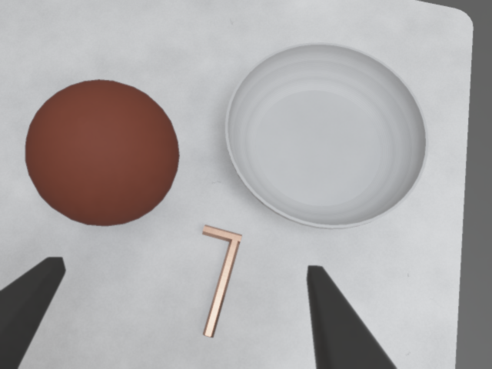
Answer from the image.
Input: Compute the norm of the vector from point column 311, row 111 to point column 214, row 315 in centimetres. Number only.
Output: 12
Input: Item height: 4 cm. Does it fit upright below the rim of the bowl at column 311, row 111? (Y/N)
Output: N
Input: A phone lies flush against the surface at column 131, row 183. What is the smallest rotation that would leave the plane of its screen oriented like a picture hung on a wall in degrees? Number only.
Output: 38
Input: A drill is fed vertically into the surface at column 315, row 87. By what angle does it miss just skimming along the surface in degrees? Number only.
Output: 59
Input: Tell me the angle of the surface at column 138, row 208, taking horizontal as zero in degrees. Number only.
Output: 83
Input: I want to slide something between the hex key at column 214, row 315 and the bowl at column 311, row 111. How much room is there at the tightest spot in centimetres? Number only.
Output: 2
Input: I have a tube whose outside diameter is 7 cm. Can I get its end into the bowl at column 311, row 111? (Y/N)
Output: Y
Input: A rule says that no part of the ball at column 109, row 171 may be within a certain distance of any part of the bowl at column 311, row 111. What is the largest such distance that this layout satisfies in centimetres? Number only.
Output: 2
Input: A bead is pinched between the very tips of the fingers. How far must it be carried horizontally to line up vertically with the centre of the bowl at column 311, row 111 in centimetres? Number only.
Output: 10
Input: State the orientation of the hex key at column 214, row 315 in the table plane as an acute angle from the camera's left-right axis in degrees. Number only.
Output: 75
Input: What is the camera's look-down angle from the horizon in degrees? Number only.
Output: 71
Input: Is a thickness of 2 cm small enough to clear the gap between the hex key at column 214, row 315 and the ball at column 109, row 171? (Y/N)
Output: Y
